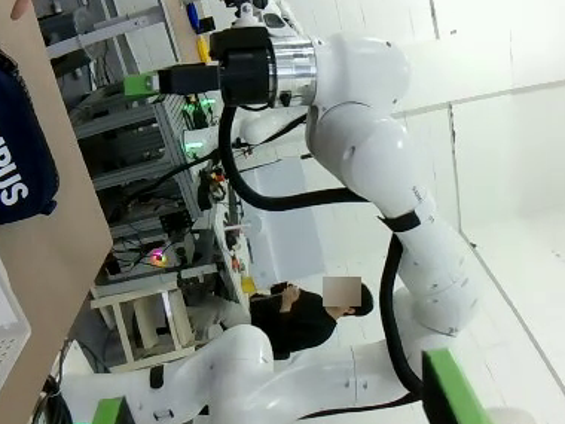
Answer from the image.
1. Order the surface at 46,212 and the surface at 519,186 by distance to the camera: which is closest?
surface at 46,212
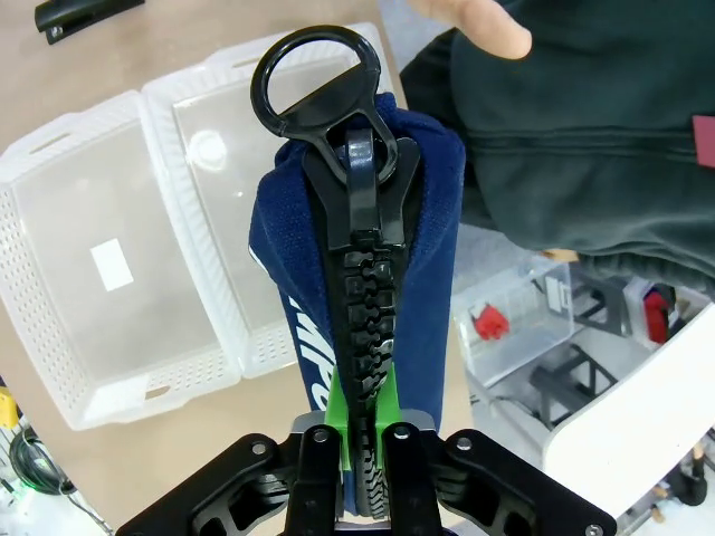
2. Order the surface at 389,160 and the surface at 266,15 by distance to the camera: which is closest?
surface at 389,160
